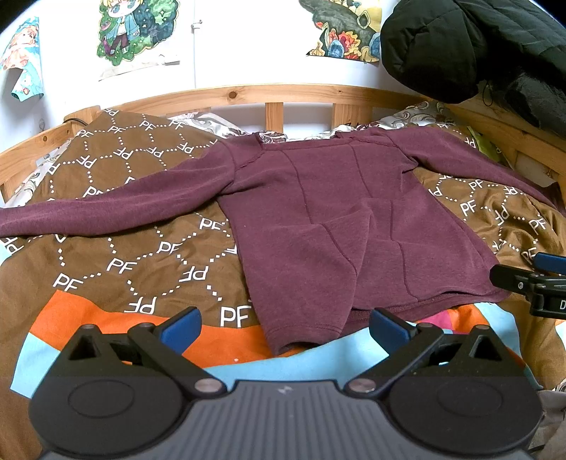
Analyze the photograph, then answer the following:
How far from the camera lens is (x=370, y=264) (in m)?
0.29

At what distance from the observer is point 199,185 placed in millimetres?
412

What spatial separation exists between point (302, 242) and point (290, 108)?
50.3 centimetres

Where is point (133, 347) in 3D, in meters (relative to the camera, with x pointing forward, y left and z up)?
(0.078, 0.055, -0.037)

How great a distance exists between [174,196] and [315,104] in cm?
49.2

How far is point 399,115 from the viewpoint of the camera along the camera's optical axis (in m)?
0.59

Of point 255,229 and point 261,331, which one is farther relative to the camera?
point 255,229

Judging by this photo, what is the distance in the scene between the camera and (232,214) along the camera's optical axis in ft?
1.28

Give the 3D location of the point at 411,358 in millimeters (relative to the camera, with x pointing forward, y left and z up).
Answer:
(68, -39, -35)

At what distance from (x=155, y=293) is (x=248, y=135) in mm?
390

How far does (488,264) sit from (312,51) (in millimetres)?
688

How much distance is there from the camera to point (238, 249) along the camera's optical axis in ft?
1.06

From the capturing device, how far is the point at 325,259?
0.901 feet

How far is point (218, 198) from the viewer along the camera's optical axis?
0.42 m

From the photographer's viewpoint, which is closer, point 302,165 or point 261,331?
point 261,331

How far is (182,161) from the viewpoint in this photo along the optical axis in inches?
18.63

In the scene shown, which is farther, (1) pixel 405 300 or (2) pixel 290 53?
(2) pixel 290 53

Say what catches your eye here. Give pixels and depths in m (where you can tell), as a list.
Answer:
- brown patterned blanket (123,247): 0.306 m
- maroon long-sleeved sweater (335,220)
- black padded jacket (470,42)
- wooden bed rail (275,94): 0.600 m
